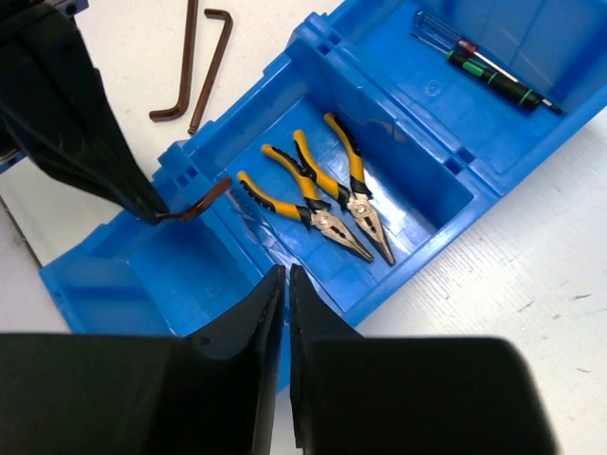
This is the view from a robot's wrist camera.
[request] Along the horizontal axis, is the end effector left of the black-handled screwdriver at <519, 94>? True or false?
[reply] True.
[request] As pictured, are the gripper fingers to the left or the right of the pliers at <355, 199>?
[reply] Left.
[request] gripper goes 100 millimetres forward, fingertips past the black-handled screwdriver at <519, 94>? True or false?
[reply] False.
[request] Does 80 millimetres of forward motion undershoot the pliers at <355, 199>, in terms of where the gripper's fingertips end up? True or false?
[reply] True.
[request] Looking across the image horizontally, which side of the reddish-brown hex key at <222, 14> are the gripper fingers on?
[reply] Right.
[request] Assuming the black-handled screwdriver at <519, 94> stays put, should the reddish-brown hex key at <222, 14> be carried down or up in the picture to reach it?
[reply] Down.
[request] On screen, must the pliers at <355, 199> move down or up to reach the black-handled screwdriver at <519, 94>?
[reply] Up.
